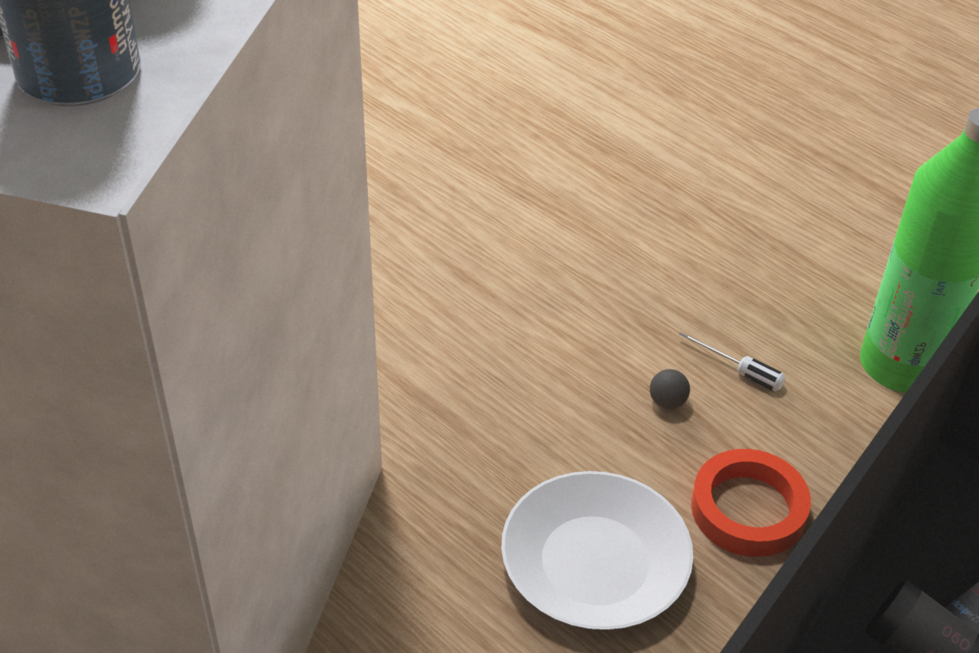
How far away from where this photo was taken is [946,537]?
50.39 inches

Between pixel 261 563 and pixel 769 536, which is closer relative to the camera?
pixel 261 563

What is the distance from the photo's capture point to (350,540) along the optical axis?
4.138ft

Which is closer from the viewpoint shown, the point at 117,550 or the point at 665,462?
the point at 117,550

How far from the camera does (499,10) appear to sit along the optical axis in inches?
73.97

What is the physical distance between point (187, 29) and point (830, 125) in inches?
43.52

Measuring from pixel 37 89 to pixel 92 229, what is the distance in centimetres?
9.5

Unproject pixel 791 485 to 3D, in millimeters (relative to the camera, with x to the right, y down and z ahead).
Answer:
(280, 147, 1291)

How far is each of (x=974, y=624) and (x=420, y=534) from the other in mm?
486

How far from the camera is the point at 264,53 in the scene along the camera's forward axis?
2.653 ft

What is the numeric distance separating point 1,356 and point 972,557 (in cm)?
88.2

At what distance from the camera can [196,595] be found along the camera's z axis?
35.62 inches

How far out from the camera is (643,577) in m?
1.24

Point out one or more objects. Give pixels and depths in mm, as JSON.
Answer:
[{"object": "plate", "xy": [596, 550], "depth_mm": 1260}, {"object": "ball", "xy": [669, 389], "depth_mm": 1358}]

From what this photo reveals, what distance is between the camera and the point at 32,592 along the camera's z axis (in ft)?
3.15

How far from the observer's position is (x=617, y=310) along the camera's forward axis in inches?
58.35

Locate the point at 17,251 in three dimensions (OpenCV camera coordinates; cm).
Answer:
(-24.0, -3.8, 71.0)

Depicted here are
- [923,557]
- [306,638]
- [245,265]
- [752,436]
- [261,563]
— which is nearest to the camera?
[245,265]
